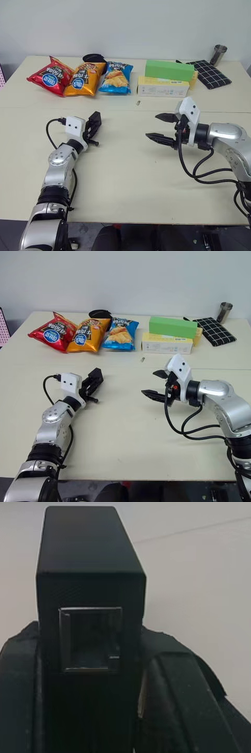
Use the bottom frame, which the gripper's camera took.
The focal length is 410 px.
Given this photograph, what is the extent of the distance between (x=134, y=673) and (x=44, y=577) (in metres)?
0.026

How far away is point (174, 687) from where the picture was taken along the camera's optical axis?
0.072 m

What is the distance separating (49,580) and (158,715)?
0.101 feet

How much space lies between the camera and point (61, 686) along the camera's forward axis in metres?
0.081

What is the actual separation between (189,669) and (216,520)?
18.1cm

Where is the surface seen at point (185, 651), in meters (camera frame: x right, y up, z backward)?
(0.011, -0.005, -0.082)

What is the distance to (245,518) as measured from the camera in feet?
0.795

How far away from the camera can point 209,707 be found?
70 mm

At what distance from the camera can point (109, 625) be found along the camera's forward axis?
0.078 m

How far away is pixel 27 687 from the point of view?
0.069 meters

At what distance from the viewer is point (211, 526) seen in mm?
234

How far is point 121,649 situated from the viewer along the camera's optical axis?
0.080m

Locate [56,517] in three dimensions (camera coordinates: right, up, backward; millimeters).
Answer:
(-18, 30, -107)

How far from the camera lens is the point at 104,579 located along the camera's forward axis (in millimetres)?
75

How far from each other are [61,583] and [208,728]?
0.113 feet

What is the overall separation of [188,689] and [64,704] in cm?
2.5

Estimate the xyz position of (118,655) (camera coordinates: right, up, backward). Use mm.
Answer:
(-2, -5, -80)
